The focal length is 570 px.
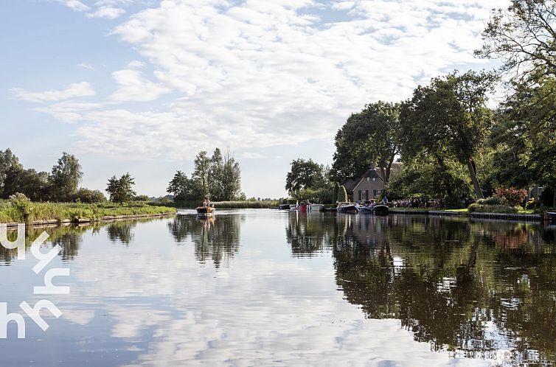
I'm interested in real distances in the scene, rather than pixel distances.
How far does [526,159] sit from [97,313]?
117 feet

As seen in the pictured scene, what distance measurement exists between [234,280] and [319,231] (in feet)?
60.1

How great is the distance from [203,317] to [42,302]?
2.98 metres

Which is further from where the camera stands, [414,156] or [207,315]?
[414,156]

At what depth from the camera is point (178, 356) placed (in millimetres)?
6102

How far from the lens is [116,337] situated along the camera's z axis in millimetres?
6848

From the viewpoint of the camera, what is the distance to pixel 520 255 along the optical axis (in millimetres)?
16141

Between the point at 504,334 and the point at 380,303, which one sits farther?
the point at 380,303

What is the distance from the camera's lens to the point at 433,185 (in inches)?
2468

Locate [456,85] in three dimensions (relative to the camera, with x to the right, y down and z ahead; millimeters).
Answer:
(17061, -9322, 54531)

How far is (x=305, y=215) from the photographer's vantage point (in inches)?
2363

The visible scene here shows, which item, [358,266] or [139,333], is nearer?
[139,333]

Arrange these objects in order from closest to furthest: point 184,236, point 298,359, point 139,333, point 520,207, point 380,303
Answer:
point 298,359
point 139,333
point 380,303
point 184,236
point 520,207

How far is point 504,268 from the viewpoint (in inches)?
516

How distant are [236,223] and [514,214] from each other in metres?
20.2

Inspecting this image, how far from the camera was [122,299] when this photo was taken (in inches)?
367

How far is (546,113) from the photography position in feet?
101

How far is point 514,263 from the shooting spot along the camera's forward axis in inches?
556

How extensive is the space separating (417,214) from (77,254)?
46.6 metres

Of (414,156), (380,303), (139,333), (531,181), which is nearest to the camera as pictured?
(139,333)

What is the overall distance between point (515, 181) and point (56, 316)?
1566 inches

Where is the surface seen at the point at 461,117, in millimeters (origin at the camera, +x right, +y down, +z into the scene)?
(16992, -6120, 53000)

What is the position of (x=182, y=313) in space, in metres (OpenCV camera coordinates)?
(-1.37, 1.87, 8.20)
